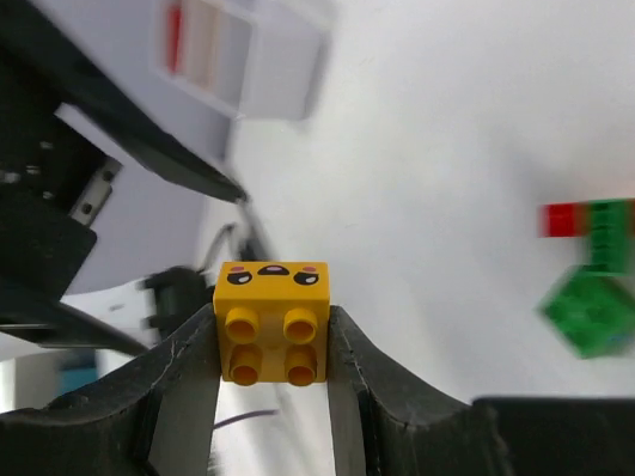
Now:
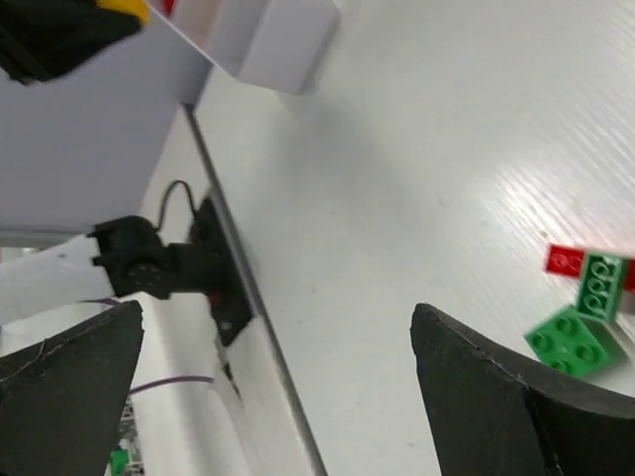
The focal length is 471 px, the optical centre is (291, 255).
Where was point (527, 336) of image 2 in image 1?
[538, 308]
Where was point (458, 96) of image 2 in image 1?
[438, 81]
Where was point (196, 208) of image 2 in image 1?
[241, 249]
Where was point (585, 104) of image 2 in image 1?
[553, 55]
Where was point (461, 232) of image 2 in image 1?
[464, 215]
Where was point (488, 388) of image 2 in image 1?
on the gripper
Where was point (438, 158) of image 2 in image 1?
[431, 147]
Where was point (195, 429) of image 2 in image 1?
[268, 469]
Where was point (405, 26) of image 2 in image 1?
[382, 30]
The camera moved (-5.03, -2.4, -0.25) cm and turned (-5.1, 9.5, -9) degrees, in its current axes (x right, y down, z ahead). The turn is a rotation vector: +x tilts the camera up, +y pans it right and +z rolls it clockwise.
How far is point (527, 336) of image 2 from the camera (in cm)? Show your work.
Same point in image 1: (538, 308)
Lens distortion: small
Corrected for the turn = (538, 308) rotated by (5.1, -9.5, 9) degrees = (437, 293)
Shift in x = 437 − 527 = -90 px
Pixels from centre = 437 − 291 = 146 px
Depth = (focal length × move right − pixels from centre × move ahead) ÷ shift = (471 × (-5.03) − 146 × (-0.25)) ÷ (-90) = (-2369.13 − (-36.5)) ÷ (-90) = -2332.63 ÷ (-90) = 25.9 cm
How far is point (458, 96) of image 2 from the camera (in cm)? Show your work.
Same point in image 1: (438, 81)
Lens distortion: small
Corrected for the turn = (438, 81) rotated by (5.1, -9.5, 9) degrees = (388, 60)
Shift in x = 388 − 458 = -70 px
Pixels from centre = 388 − 291 = 97 px
Depth = (focal length × move right − pixels from centre × move ahead) ÷ shift = (471 × (-5.03) − 97 × (-0.25)) ÷ (-70) = (-2369.13 − (-24.25)) ÷ (-70) = -2344.88 ÷ (-70) = 33.5 cm
